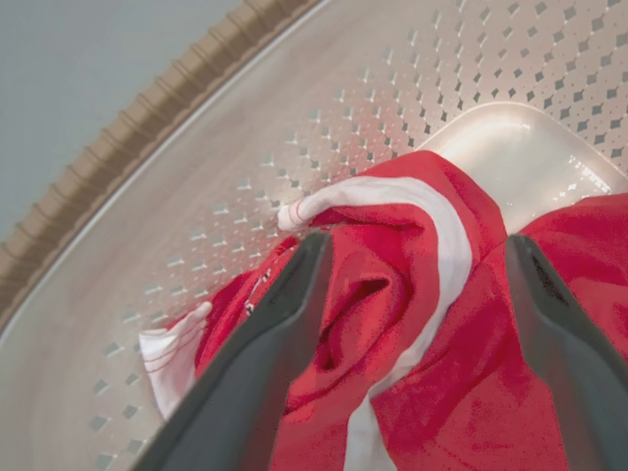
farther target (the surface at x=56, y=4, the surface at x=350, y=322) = The surface at x=56, y=4
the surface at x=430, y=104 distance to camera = 0.20 m
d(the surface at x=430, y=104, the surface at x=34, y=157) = 0.27 m
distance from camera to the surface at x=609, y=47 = 0.17 m
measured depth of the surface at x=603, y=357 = 0.06 m
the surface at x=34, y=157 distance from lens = 0.33 m
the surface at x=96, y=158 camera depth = 0.11 m
